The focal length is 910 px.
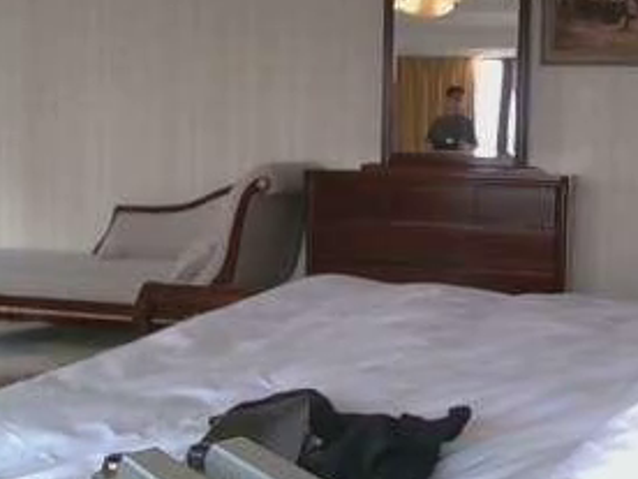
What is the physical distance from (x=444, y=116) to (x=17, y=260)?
84.32 inches

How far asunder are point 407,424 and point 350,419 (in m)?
0.12

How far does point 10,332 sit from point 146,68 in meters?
1.46

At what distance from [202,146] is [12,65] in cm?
113.4

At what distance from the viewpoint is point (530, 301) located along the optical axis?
7.022 ft

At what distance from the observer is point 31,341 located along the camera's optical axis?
14.839ft

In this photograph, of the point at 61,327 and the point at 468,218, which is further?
the point at 61,327

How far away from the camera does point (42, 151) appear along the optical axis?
4.99 meters

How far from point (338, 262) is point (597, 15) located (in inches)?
63.88

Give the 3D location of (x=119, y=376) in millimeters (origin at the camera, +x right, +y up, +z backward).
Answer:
(-296, -205, -1450)

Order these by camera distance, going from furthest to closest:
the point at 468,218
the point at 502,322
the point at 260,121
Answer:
the point at 260,121
the point at 468,218
the point at 502,322

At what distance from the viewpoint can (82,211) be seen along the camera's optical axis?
4.94 metres

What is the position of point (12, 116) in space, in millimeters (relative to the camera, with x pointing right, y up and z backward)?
(-1571, 644, -5027)

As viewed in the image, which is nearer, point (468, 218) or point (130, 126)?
point (468, 218)

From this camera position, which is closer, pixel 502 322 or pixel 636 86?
pixel 502 322

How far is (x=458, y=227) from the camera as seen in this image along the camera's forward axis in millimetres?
3838

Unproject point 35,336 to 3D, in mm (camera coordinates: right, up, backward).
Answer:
(-1328, -460, -4630)

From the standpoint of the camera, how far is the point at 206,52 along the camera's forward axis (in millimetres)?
4636

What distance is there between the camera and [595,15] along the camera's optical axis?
398.9cm

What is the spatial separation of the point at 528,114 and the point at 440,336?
2600 millimetres

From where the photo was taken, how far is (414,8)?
4233 millimetres

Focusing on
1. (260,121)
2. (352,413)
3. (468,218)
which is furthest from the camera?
(260,121)

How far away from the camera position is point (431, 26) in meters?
4.22
